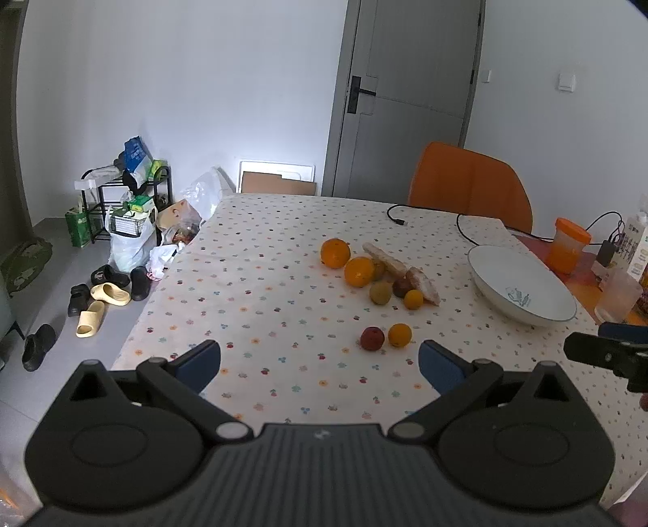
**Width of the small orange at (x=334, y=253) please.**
about 41 millimeters

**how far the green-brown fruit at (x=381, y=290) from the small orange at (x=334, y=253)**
about 86 millimeters

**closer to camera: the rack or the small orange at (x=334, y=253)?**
the small orange

